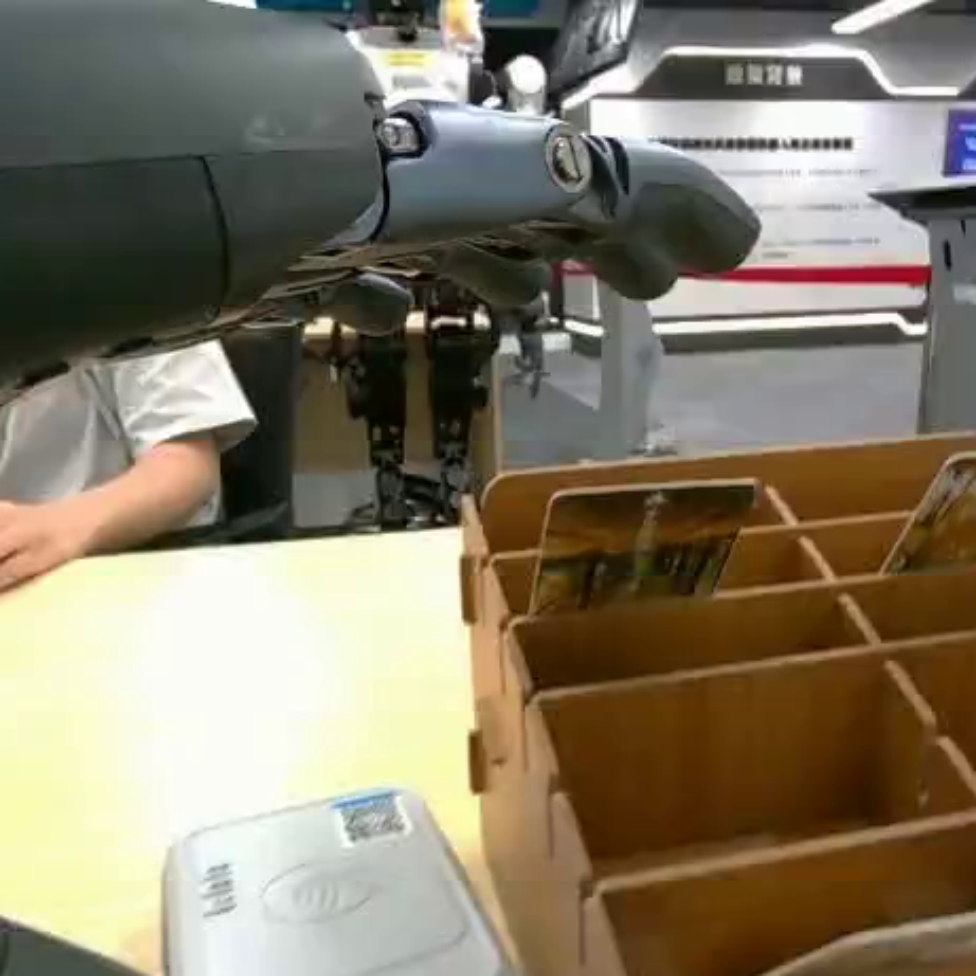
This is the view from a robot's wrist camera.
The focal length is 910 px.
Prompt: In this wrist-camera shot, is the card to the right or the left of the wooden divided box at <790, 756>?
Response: left

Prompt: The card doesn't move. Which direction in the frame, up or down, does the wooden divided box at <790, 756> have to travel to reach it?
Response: up

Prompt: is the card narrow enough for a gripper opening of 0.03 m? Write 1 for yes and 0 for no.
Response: 0

